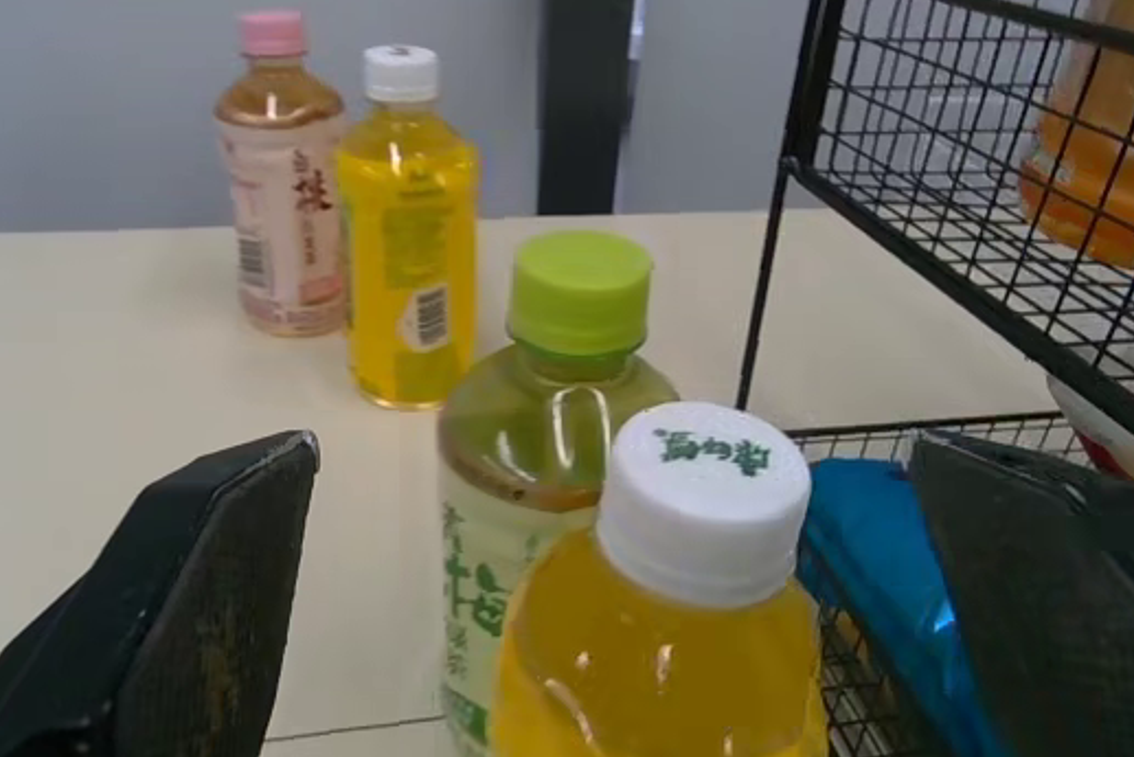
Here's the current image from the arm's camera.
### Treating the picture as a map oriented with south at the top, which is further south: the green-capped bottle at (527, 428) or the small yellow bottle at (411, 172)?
The small yellow bottle.

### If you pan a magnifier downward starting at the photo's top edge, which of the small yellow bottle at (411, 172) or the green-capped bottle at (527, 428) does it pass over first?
The small yellow bottle.

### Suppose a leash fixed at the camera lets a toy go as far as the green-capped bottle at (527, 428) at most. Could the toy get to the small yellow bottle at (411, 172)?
No.

